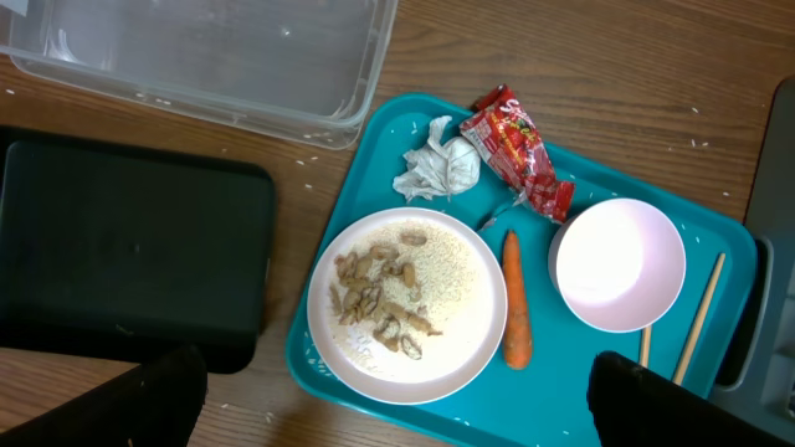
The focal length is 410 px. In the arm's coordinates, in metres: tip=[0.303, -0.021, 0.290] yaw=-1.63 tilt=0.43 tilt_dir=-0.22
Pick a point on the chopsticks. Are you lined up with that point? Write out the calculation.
Chopsticks: at (699, 318)
Going straight down, the gripper lands at: (375, 249)
Gap right in the image ≈ 0.331 m
Gap up in the image ≈ -0.070 m
Image right, in the arm's axes = (cos(yaw), sin(yaw)) = (cos(-1.63), sin(-1.63)) = (-0.059, -0.998)
Image up, in the arm's axes = (-sin(yaw), cos(yaw)) = (0.998, -0.059)
Move = gap right · image right + gap up · image up = 0.331 · (-0.059, -0.998) + (-0.070) · (0.998, -0.059) = (-0.089, -0.326) m
Target = tip + move = (0.303, -0.021) + (-0.089, -0.326) = (0.214, -0.347) m
Length of the move = √((-0.089)² + (-0.326)²) = 0.338 m
Lined up (within 0.02 m)? 0.338 ≥ 0.02, so no
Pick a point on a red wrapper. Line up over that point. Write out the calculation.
Red wrapper: at (516, 155)
Going straight down, the gripper lands at: (375, 249)
Gap right in the image ≈ 0.125 m
Gap up in the image ≈ 0.088 m
Image right, in the arm's axes = (cos(yaw), sin(yaw)) = (cos(-1.63), sin(-1.63)) = (-0.059, -0.998)
Image up, in the arm's axes = (-sin(yaw), cos(yaw)) = (0.998, -0.059)
Move = gap right · image right + gap up · image up = 0.125 · (-0.059, -0.998) + 0.088 · (0.998, -0.059) = (0.080, -0.130) m
Target = tip + move = (0.303, -0.021) + (0.080, -0.130) = (0.383, -0.151) m
Length of the move = √(0.080² + (-0.130)²) = 0.153 m
Lined up already (within 0.02 m)? 0.153 ≥ 0.02, so no
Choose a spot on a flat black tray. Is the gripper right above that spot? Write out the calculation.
Flat black tray: at (124, 248)
Going straight down, the gripper lands at: (375, 249)
Gap right in the image ≈ -0.236 m
Gap up in the image ≈ -0.003 m
Image right, in the arm's axes = (cos(yaw), sin(yaw)) = (cos(-1.63), sin(-1.63)) = (-0.059, -0.998)
Image up, in the arm's axes = (-sin(yaw), cos(yaw)) = (0.998, -0.059)
Move = gap right · image right + gap up · image up = -0.236 · (-0.059, -0.998) + (-0.003) · (0.998, -0.059) = (0.011, 0.236) m
Target = tip + move = (0.303, -0.021) + (0.011, 0.236) = (0.314, 0.215) m
Length of the move = √(0.011² + 0.236²) = 0.236 m
Lined up (within 0.02 m)? 0.236 ≥ 0.02, so no
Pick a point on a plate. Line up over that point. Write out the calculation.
Plate: at (408, 304)
Going straight down, the gripper lands at: (375, 249)
Gap right in the image ≈ 0.031 m
Gap up in the image ≈ -0.052 m
Image right, in the arm's axes = (cos(yaw), sin(yaw)) = (cos(-1.63), sin(-1.63)) = (-0.059, -0.998)
Image up, in the arm's axes = (-sin(yaw), cos(yaw)) = (0.998, -0.059)
Move = gap right · image right + gap up · image up = 0.031 · (-0.059, -0.998) + (-0.052) · (0.998, -0.059) = (-0.054, -0.028) m
Target = tip + move = (0.303, -0.021) + (-0.054, -0.028) = (0.249, -0.049) m
Length of the move = √((-0.054)² + (-0.028)²) = 0.061 m
Lined up already (within 0.02 m)? 0.061 ≥ 0.02, so no
